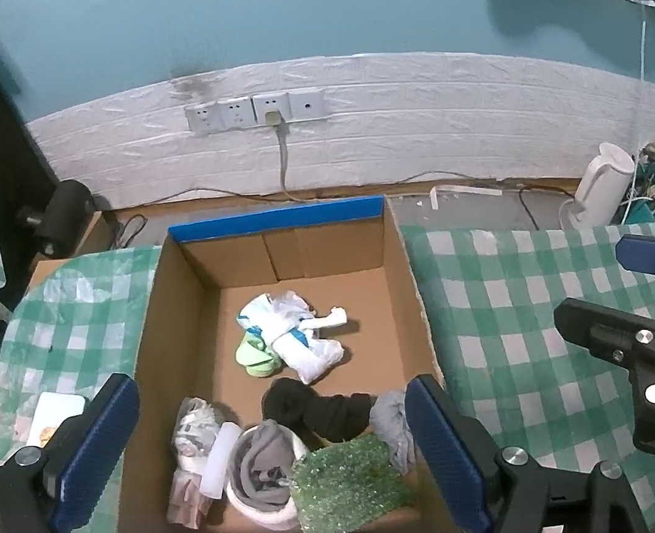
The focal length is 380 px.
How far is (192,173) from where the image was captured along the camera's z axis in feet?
3.180

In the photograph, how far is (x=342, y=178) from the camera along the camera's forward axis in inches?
39.83

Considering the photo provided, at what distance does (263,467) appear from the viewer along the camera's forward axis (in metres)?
0.253

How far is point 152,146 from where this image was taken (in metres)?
0.888

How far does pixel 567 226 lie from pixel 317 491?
102.4cm

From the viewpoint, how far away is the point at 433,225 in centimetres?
97.7

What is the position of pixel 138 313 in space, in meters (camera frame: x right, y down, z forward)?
(-0.233, 0.059, 0.426)

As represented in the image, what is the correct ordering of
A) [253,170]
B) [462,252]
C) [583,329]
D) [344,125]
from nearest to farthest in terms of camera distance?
1. [583,329]
2. [462,252]
3. [344,125]
4. [253,170]

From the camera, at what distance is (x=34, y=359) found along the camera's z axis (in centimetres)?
37.9

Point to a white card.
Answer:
(54, 416)

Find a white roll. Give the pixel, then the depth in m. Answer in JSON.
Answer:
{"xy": [264, 465], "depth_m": 0.254}

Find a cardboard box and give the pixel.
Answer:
(403,289)

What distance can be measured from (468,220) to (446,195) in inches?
4.04

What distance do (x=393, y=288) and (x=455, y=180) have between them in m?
0.747

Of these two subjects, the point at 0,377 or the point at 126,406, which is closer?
the point at 126,406

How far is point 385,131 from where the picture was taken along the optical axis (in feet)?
2.937

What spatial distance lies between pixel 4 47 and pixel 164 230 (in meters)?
0.721

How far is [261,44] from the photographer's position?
0.703 meters

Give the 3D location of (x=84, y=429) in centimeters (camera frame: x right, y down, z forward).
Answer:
(-5.7, 4.0, 7.2)

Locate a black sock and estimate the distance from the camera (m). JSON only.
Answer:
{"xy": [322, 410], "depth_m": 0.308}

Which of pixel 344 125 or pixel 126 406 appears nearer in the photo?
pixel 126 406
